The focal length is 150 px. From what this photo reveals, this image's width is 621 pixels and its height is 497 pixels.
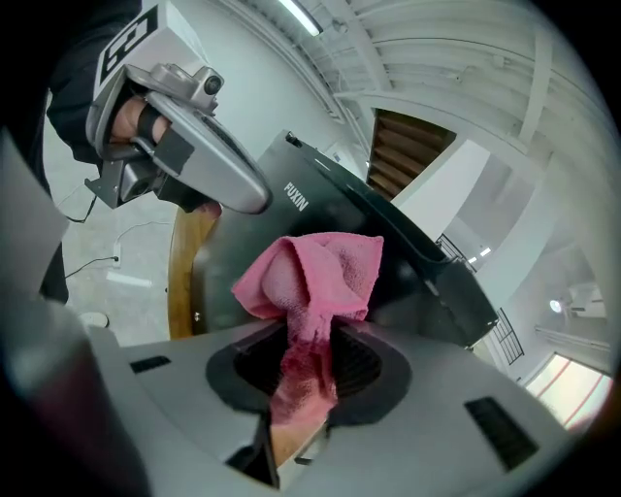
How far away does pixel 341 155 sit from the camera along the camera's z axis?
3.597m

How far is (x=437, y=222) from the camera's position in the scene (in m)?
2.121

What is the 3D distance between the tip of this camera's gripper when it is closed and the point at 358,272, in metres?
0.056

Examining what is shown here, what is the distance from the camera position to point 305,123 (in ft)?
8.718

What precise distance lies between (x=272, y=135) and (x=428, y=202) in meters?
3.063

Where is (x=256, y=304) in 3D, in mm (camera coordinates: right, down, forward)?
(-41, 47, 110)

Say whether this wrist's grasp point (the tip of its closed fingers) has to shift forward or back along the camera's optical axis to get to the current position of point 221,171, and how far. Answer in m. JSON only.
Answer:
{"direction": "back", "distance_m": 0.027}

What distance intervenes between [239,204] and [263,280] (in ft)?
0.195

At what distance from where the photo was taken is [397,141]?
69.50 inches

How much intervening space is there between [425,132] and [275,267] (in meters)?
2.377

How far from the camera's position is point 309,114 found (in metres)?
2.511

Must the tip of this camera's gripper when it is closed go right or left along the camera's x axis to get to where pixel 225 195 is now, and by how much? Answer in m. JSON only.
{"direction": "left", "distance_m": 0.049}

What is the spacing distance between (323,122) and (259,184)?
3.864 metres

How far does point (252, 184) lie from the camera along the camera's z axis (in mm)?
94

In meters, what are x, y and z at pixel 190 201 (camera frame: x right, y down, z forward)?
(-0.118, -0.045, 0.123)

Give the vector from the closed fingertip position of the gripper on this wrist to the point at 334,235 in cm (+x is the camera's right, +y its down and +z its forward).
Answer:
(2.8, -6.1, 0.8)

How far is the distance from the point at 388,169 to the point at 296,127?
2.106 m

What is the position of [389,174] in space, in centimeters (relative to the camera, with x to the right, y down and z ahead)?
(142.0, -123.9, 219.9)

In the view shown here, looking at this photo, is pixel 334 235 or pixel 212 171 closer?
pixel 212 171

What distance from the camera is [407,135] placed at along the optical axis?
1.602 m

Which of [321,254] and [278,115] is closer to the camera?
[321,254]

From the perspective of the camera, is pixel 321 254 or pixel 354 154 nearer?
pixel 321 254

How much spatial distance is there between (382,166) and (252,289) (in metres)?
2.991

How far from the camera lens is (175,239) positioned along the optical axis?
0.439 metres

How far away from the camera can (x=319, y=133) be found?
2.937 m

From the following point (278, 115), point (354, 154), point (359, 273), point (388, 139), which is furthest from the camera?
point (354, 154)

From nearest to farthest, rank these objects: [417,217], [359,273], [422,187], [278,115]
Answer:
[359,273], [422,187], [417,217], [278,115]
